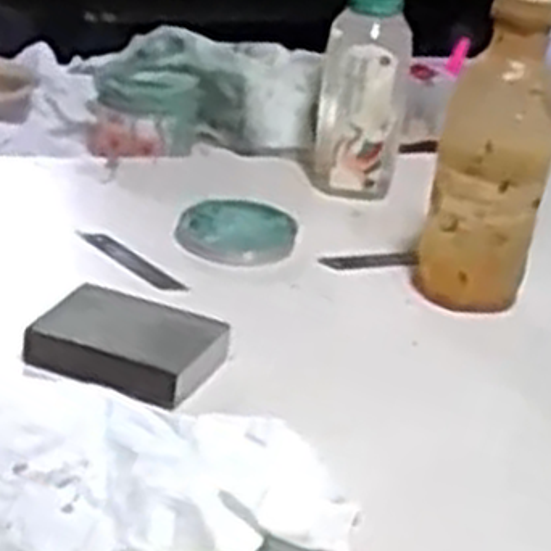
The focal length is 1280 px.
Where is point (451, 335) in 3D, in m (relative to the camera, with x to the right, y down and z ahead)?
(0.111, 0.038, 0.818)

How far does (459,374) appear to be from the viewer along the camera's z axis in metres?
0.78

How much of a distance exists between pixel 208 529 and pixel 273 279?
0.31 m

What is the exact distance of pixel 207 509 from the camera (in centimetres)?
56.3

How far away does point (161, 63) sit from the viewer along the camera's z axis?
1.07m

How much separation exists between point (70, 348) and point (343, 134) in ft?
1.13

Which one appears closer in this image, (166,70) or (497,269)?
(497,269)

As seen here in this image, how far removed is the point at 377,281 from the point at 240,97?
10.46 inches

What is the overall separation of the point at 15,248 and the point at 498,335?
14.14 inches

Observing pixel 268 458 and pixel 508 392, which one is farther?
pixel 508 392

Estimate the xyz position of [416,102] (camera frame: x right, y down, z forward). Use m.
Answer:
(0.126, -0.155, 1.147)

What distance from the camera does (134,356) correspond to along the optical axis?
70.7 centimetres

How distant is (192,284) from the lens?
2.758ft

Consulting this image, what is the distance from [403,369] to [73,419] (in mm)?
250

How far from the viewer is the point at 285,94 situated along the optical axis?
105.6 centimetres

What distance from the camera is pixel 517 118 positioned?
78.7 cm

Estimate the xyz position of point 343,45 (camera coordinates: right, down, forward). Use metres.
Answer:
(0.051, -0.171, 0.954)

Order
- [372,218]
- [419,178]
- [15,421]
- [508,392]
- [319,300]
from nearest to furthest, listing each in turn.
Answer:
1. [15,421]
2. [508,392]
3. [319,300]
4. [372,218]
5. [419,178]

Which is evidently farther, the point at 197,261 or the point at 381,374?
the point at 197,261

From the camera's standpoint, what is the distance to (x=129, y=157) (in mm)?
1015

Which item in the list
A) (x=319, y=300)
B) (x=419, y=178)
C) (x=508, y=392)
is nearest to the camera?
(x=508, y=392)

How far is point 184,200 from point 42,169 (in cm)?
12.6

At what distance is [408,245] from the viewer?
89.1 centimetres
